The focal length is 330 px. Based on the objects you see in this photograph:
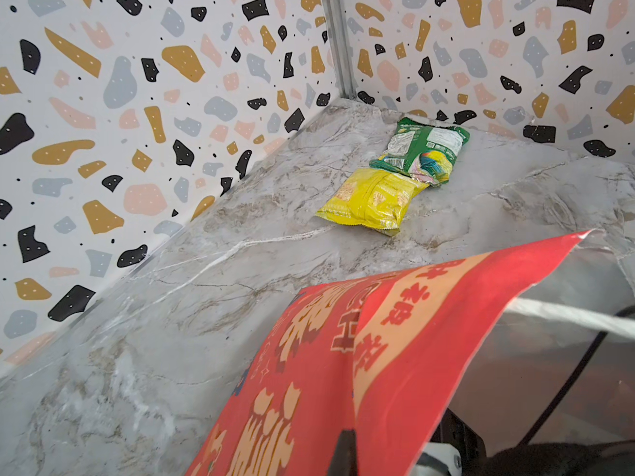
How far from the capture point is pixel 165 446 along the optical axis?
35.3 centimetres

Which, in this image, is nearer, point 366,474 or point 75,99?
point 366,474

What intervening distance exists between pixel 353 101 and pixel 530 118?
0.362 m

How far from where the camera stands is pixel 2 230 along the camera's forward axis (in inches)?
18.29

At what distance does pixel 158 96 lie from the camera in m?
0.537

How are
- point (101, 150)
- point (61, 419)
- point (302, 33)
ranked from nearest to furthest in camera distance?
point (61, 419) → point (101, 150) → point (302, 33)

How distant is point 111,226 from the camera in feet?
1.798

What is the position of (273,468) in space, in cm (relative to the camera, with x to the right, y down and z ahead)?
(-1.7, 8.9, 13.2)

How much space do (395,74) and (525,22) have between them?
0.265m

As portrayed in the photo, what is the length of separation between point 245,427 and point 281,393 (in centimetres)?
4.1

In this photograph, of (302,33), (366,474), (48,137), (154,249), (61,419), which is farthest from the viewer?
(302,33)

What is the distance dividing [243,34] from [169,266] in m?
0.381

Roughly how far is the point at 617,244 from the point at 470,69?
385 mm

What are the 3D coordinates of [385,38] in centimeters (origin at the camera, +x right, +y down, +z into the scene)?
(14.3, -37.6, 67.3)

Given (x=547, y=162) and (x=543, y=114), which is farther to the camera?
(x=543, y=114)

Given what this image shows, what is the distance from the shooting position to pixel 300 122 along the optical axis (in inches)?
29.32

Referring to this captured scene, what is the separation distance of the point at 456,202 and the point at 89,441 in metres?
0.537

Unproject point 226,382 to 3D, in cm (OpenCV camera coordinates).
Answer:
(-10.0, 15.6, 38.1)

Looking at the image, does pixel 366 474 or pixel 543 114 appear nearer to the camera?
pixel 366 474

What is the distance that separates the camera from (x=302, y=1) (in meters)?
0.658

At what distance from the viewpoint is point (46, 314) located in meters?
0.523

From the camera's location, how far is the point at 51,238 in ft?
1.648

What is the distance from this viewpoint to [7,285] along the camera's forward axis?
1.591ft
